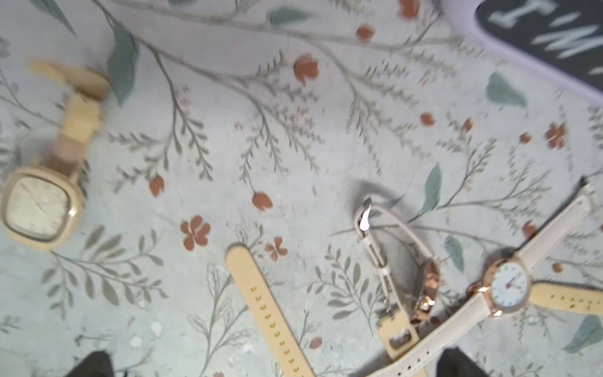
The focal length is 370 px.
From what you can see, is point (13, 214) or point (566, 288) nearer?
point (13, 214)

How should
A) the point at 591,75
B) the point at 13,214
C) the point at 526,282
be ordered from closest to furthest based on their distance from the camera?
the point at 13,214 < the point at 591,75 < the point at 526,282

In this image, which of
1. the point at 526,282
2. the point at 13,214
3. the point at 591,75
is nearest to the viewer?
the point at 13,214

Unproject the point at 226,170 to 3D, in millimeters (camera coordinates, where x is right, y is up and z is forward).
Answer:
(-41, 10, 193)

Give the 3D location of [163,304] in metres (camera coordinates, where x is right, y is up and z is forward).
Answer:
(-0.072, -0.056, 0.191)

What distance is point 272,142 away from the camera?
196 millimetres

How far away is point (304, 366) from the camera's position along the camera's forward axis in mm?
207

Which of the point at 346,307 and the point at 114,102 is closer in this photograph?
the point at 114,102

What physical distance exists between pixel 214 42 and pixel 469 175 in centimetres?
16.2

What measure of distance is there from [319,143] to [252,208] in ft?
0.163

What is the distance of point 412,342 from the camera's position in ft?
0.737

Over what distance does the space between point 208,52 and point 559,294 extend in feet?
0.818

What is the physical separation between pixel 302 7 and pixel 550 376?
0.851ft

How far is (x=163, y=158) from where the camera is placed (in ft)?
0.611

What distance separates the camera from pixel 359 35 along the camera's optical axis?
0.203 m

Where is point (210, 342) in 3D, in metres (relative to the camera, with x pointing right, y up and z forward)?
(-0.049, -0.075, 0.197)

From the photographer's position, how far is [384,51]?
206 millimetres

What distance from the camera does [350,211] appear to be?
0.681 ft

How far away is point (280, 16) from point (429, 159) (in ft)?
0.372

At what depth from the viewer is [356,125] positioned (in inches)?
8.09

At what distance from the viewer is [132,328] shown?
18.9 cm

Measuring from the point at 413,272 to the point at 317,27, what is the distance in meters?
0.143
